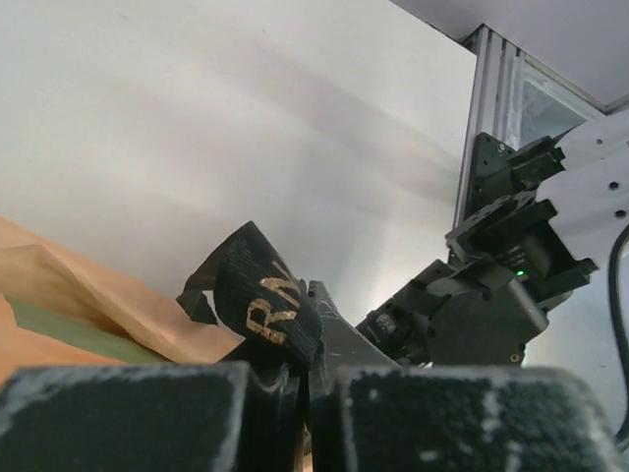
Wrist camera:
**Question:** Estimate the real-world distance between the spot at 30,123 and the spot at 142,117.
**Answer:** Approx. 3.7 inches.

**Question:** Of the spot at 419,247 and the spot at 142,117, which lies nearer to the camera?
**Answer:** The spot at 142,117.

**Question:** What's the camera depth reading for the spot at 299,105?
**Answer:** Approx. 19.4 inches.

